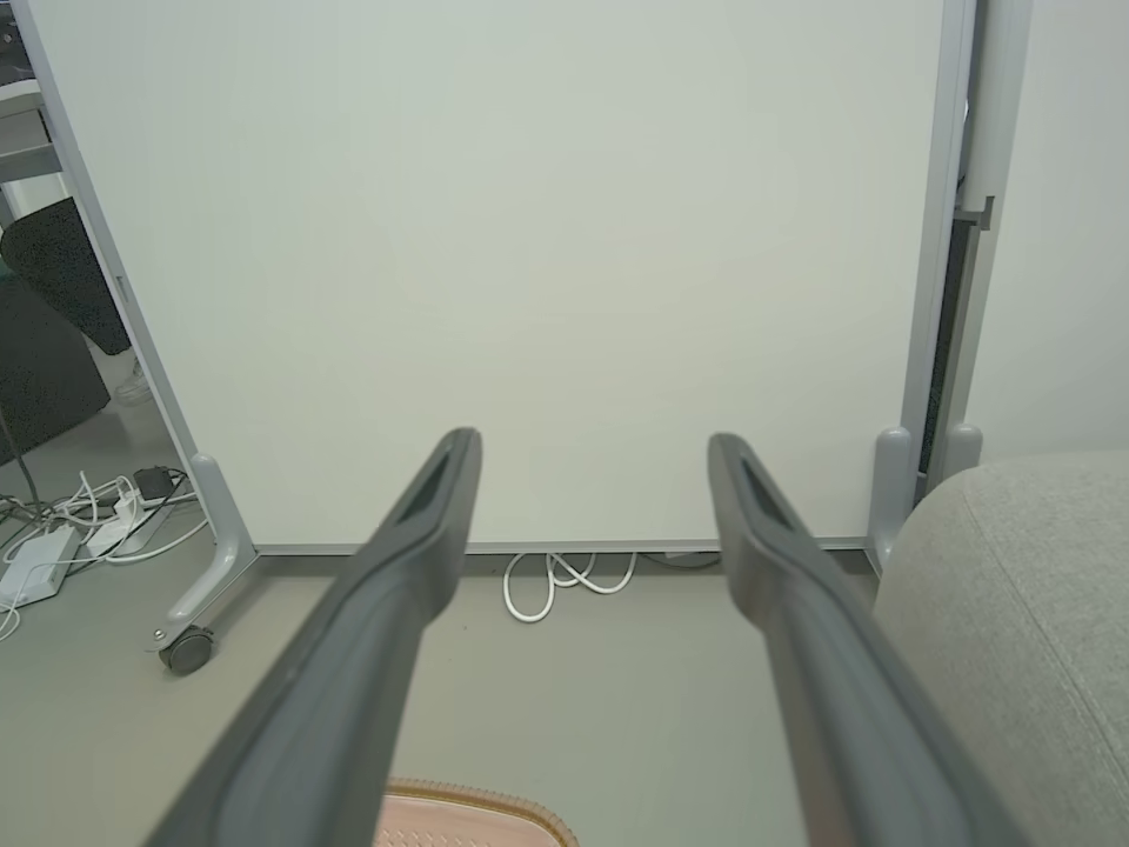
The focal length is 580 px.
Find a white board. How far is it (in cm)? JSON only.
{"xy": [528, 219], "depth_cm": 64.7}
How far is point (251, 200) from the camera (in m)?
0.675
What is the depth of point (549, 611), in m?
0.826
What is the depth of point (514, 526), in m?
0.839
